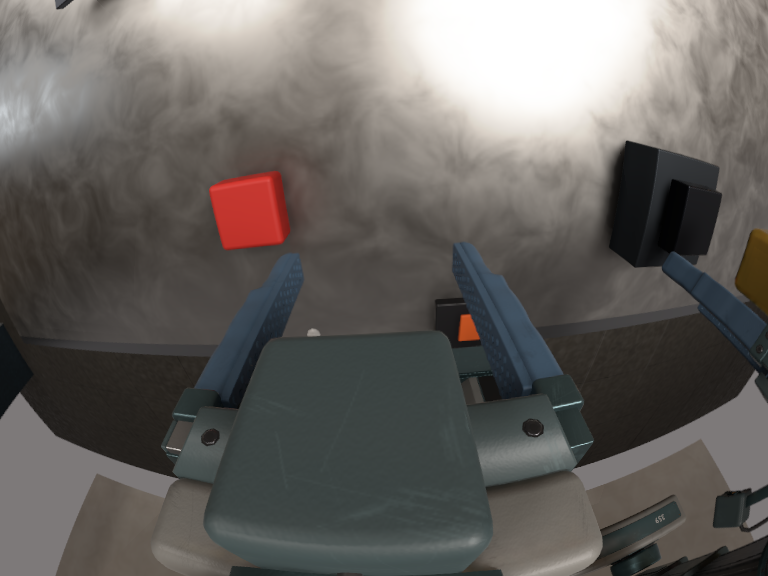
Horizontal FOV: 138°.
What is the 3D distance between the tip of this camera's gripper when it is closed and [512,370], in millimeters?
100

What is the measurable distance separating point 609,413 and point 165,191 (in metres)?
2.786

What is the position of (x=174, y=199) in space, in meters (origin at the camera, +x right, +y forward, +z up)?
(-0.205, 0.257, 0.087)

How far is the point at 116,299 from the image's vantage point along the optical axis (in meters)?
0.314

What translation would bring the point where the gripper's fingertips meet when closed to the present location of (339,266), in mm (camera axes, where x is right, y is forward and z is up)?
(-38, 131, 6)

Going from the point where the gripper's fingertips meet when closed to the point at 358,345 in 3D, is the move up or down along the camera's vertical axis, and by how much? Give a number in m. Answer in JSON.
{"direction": "down", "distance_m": 0.023}

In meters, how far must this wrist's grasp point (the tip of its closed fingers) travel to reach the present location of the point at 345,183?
0.121

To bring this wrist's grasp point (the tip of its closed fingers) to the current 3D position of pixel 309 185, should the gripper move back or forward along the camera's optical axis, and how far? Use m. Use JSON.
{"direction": "forward", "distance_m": 0.090}

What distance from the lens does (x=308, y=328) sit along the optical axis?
336 mm

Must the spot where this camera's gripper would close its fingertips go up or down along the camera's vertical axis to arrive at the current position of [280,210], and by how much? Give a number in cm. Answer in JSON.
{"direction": "up", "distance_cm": 5.0}

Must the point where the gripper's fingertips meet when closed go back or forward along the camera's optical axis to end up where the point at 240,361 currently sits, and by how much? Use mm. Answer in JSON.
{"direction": "back", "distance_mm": 75}

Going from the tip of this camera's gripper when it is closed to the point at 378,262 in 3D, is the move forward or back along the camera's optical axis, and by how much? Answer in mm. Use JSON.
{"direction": "forward", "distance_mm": 129}

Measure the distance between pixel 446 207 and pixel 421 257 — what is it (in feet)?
0.174

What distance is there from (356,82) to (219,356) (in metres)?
0.224

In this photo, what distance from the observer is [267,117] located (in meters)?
0.226

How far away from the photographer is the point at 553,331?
13.63 inches

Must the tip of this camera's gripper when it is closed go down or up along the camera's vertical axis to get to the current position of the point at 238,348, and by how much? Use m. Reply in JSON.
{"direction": "down", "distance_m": 0.034}

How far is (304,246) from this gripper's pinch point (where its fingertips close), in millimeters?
140

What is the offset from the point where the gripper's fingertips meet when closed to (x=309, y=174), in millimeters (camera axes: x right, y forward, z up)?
(-59, 85, 82)

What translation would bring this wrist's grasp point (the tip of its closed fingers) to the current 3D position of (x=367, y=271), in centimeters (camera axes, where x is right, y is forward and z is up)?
(-1.2, 13.4, 0.2)
